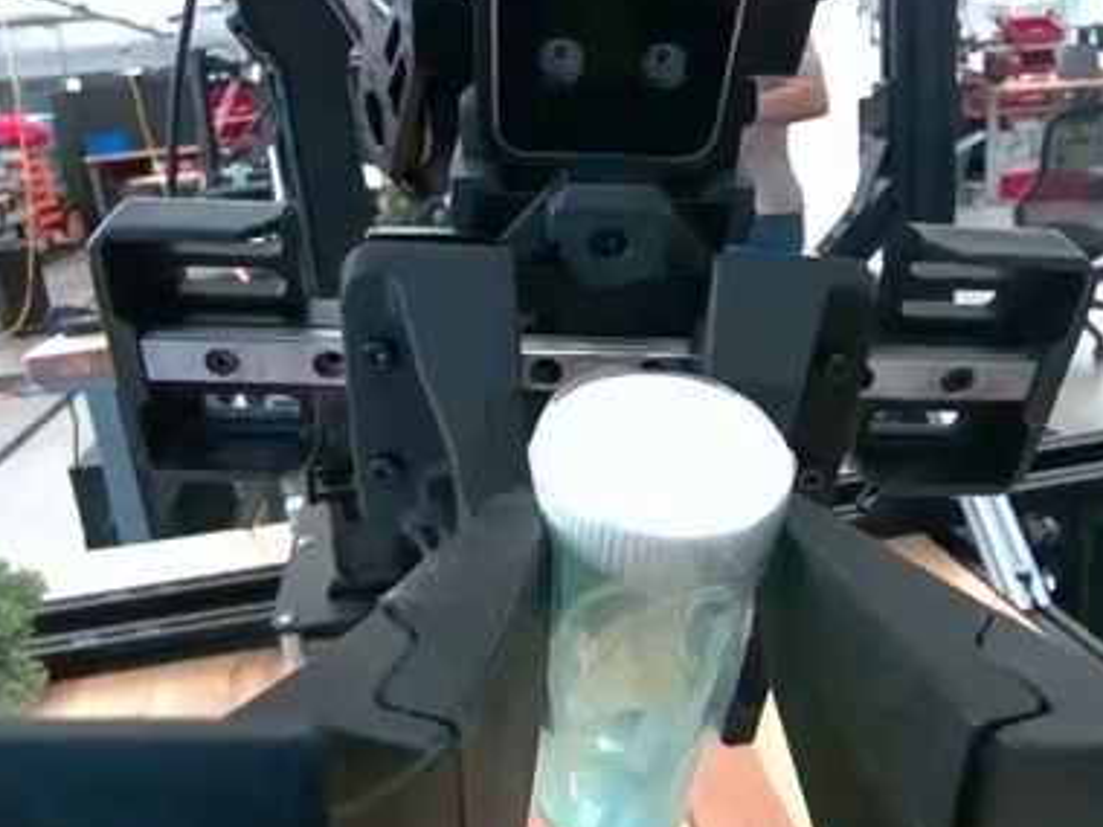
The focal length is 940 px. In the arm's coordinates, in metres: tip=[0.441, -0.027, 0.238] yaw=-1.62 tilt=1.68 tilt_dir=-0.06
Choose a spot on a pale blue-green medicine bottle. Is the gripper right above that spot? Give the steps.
Pale blue-green medicine bottle: at (666, 465)
Where the gripper would land: (670, 537)
Error right in the image ≈ 0.000 m
Error up in the image ≈ -0.010 m (as if seen from straight overhead; perspective puts the point's pixel above the landing spot)
Image right, in the arm's axes = (cos(yaw), sin(yaw)) = (cos(-1.62), sin(-1.62)) = (-0.049, -0.999)
Image up, in the arm's axes = (-sin(yaw), cos(yaw)) = (0.999, -0.049)
Move = error right · image right + error up · image up = 0.000 · (-0.049, -0.999) + (-0.010) · (0.999, -0.049) = (-0.010, 0.000) m
Goal = tip + move = (0.441, -0.027) + (-0.010, 0.000) = (0.431, -0.027) m
Distance to move = √((-0.010)² + 0.000²) = 0.010 m
Lined up (within 0.02 m)? 0.010 < 0.02, so yes
